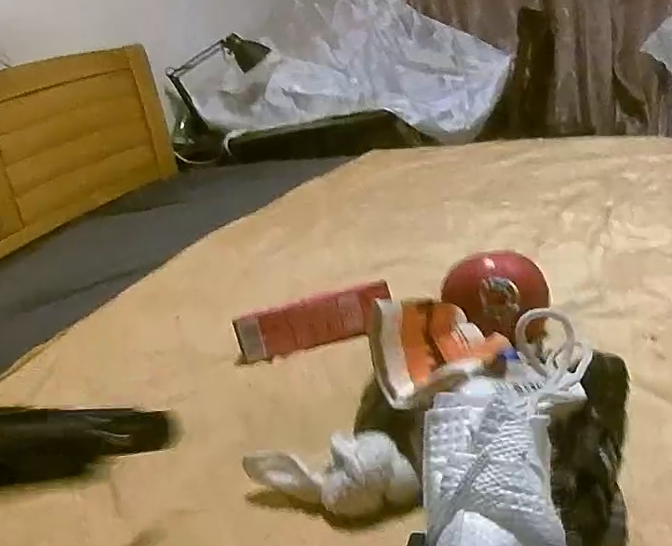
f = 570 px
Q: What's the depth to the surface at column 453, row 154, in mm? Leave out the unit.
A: 1326
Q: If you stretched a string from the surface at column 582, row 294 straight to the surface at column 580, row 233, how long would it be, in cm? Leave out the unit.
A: 19.2
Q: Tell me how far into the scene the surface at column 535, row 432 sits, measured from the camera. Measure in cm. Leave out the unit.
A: 11.6
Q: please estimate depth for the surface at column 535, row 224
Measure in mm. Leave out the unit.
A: 691
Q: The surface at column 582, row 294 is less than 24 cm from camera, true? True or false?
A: false
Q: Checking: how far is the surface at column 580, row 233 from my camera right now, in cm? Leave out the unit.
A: 63.5
